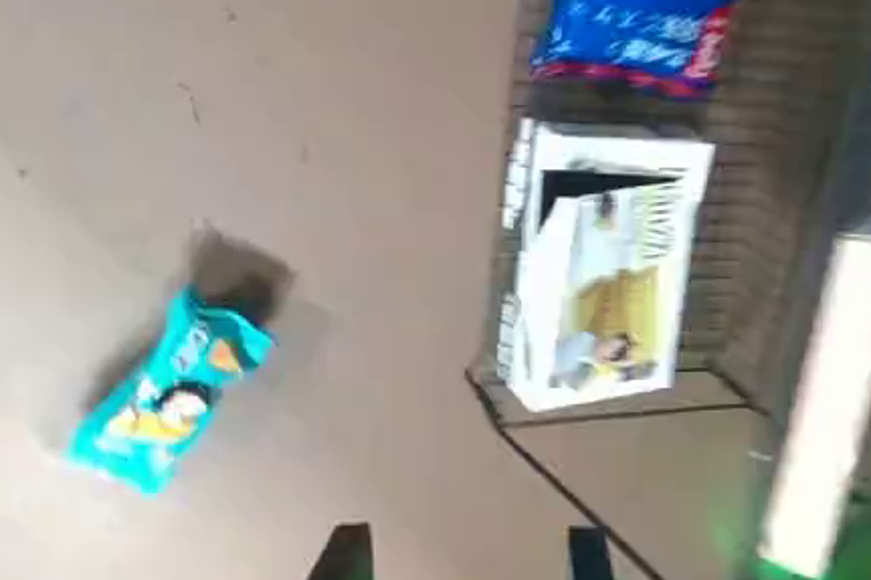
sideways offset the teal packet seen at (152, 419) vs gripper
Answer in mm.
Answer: 181 to the left
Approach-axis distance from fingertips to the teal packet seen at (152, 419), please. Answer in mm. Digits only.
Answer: 244
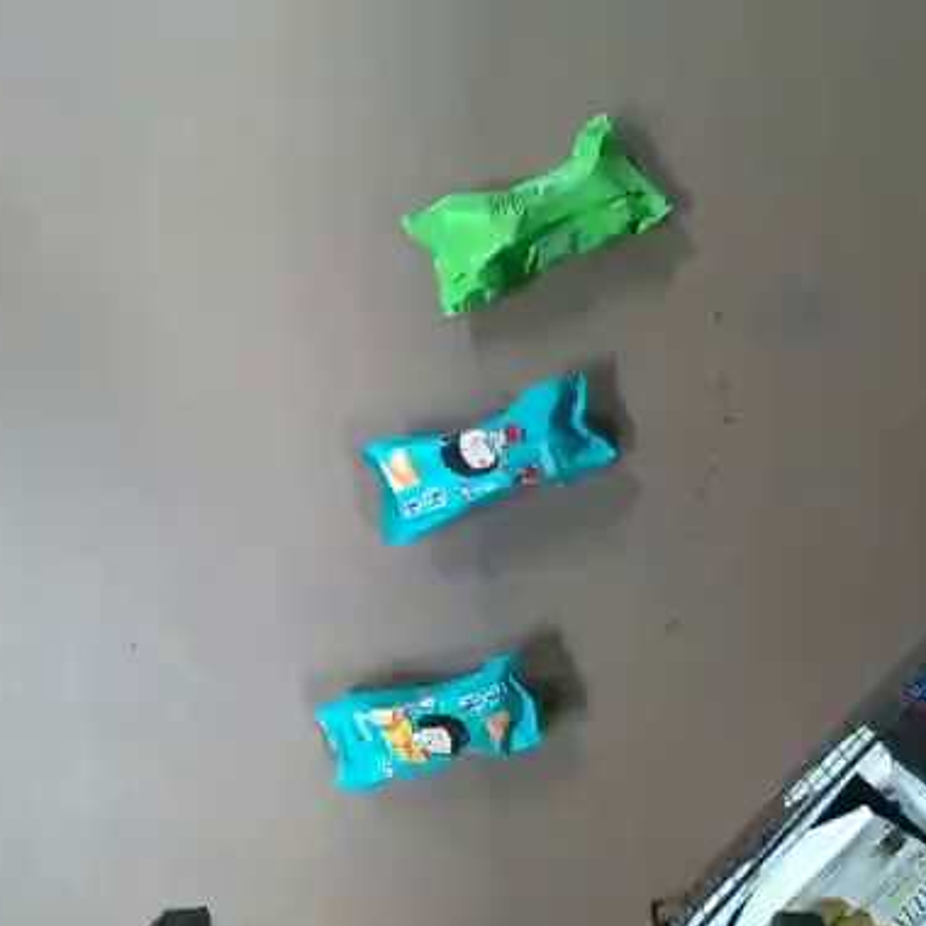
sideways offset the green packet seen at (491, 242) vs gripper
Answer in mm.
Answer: 23 to the left
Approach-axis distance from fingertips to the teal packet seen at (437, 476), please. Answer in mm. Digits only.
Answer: 347
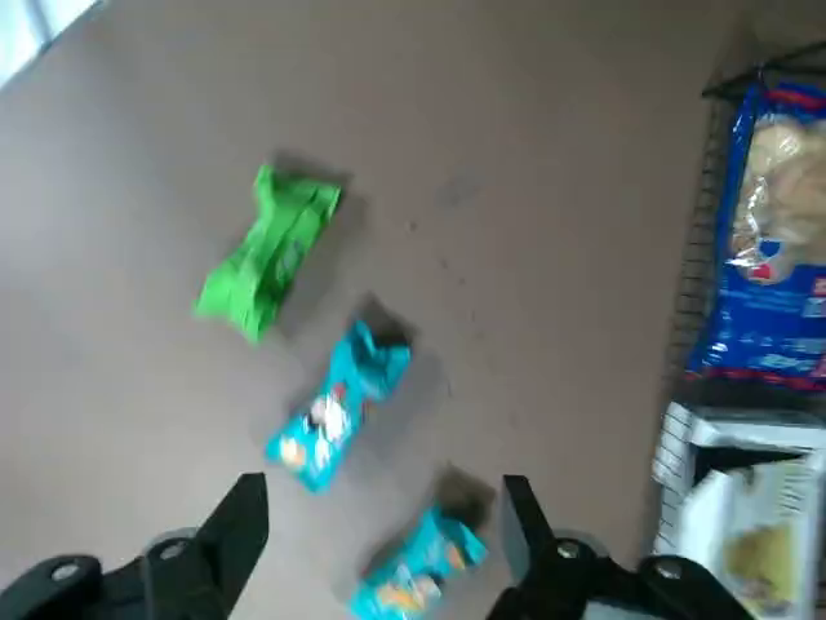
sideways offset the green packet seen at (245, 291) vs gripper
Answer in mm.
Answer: 112 to the left
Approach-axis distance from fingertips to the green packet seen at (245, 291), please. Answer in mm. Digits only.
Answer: 204
